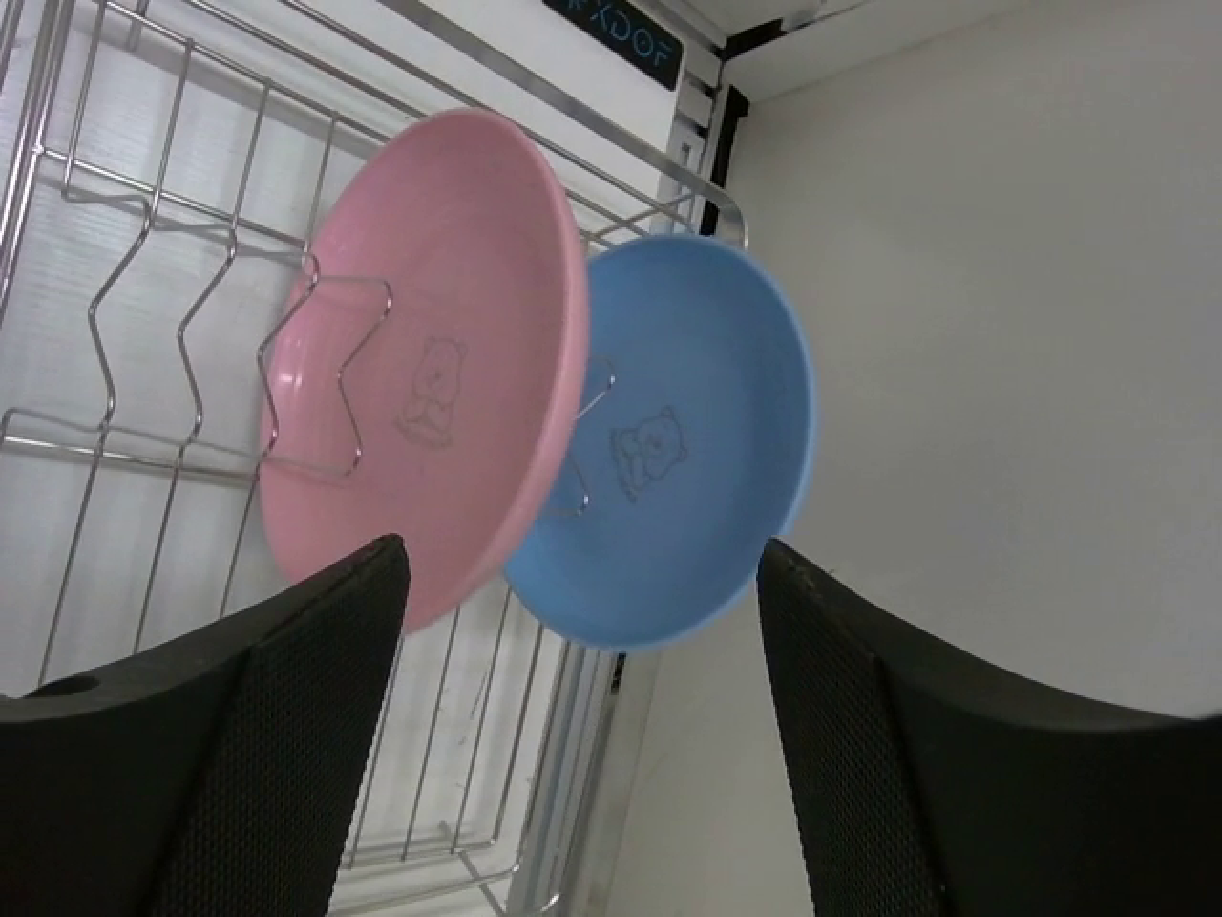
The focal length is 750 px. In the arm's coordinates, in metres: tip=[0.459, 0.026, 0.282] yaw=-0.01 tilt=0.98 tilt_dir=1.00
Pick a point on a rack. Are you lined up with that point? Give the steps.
Rack: at (184, 134)
Where the gripper would land if lowered vertically: (276, 460)
Gap right in the picture ≈ -0.025 m
Gap up in the picture ≈ 0.141 m
Picture right, in the arm's axes = (cos(yaw), sin(yaw)) = (cos(-0.01), sin(-0.01)) = (1.000, -0.010)
Picture up, in the arm's axes = (-sin(yaw), cos(yaw)) = (0.010, 1.000)
Move = gap right × picture right + gap up × picture up = -0.025 × (1.000, -0.010) + 0.141 × (0.010, 1.000) = (-0.024, 0.141) m
New position = tip + move = (0.459, 0.026) + (-0.024, 0.141) = (0.435, 0.167) m
Length of the move = √((-0.024)² + 0.141²) = 0.143 m
Lined up (within 0.02 m)? 0.143 ≥ 0.02, so no
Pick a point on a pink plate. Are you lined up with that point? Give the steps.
Pink plate: at (440, 373)
Where the gripper would land if lowered vertically: (276, 460)
Gap right in the picture ≈ 0.041 m
Gap up in the picture ≈ 0.038 m
Picture right, in the arm's axes = (cos(yaw), sin(yaw)) = (cos(-0.01), sin(-0.01)) = (1.000, -0.010)
Picture up, in the arm's axes = (-sin(yaw), cos(yaw)) = (0.010, 1.000)
Move = gap right × picture right + gap up × picture up = 0.041 × (1.000, -0.010) + 0.038 × (0.010, 1.000) = (0.041, 0.038) m
New position = tip + move = (0.459, 0.026) + (0.041, 0.038) = (0.500, 0.064) m
Length of the move = √(0.041² + 0.038²) = 0.056 m
Lined up (within 0.02 m)? 0.056 ≥ 0.02, so no
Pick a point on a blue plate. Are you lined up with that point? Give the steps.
Blue plate: at (694, 457)
Where the gripper would land if lowered vertically: (276, 460)
Gap right in the picture ≈ 0.163 m
Gap up in the picture ≈ 0.001 m
Picture right, in the arm's axes = (cos(yaw), sin(yaw)) = (cos(-0.01), sin(-0.01)) = (1.000, -0.010)
Picture up, in the arm's axes = (-sin(yaw), cos(yaw)) = (0.010, 1.000)
Move = gap right × picture right + gap up × picture up = 0.163 × (1.000, -0.010) + 0.001 × (0.010, 1.000) = (0.163, -0.001) m
New position = tip + move = (0.459, 0.026) + (0.163, -0.001) = (0.622, 0.025) m
Length of the move = √(0.163² + (-0.001)²) = 0.163 m
Lined up (within 0.02 m)? 0.163 ≥ 0.02, so no
